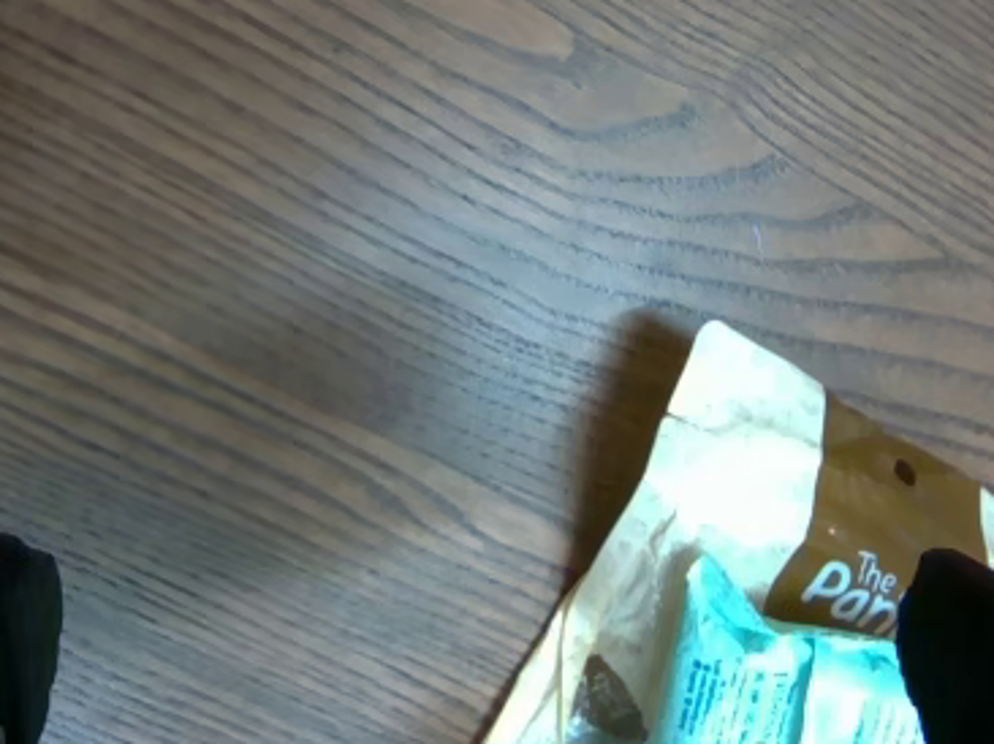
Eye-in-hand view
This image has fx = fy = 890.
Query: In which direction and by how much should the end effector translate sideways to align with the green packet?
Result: 0.07 m to the right
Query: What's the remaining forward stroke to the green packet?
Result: 0.06 m
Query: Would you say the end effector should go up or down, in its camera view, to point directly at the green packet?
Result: down
